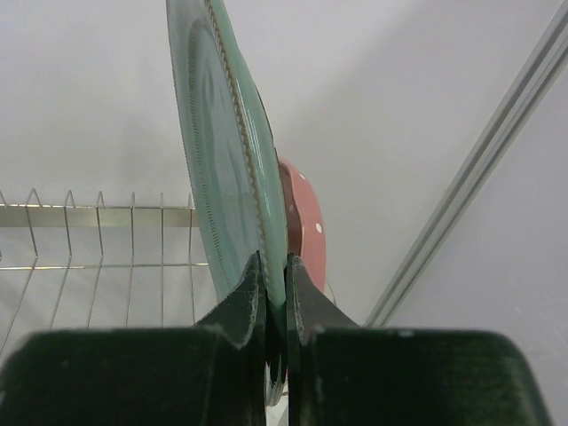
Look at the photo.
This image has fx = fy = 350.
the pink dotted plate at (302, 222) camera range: 215 mm
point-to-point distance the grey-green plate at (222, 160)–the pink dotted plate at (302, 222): 62 mm
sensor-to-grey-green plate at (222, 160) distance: 189 mm
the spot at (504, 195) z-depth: 483 mm
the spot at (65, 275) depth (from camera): 458 mm
